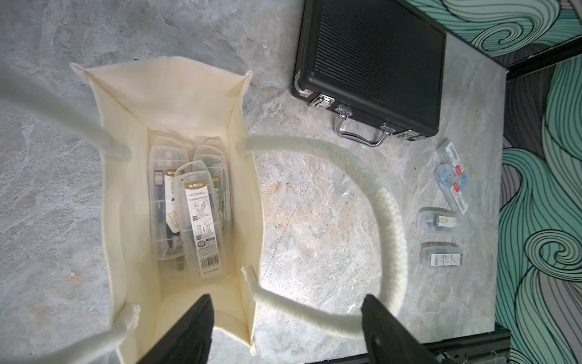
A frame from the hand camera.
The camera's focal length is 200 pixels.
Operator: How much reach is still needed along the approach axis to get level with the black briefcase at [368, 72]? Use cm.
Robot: About 33.9 centimetres
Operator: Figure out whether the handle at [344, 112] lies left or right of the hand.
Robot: Right
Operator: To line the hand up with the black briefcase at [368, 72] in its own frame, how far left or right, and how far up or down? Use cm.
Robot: Right by 14.3 centimetres; up by 9.2 centimetres
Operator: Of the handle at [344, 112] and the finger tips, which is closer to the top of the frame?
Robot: The handle at [344, 112]
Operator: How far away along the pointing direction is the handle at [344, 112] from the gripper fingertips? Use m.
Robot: About 0.322 metres
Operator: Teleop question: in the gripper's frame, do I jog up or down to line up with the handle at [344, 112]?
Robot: Up
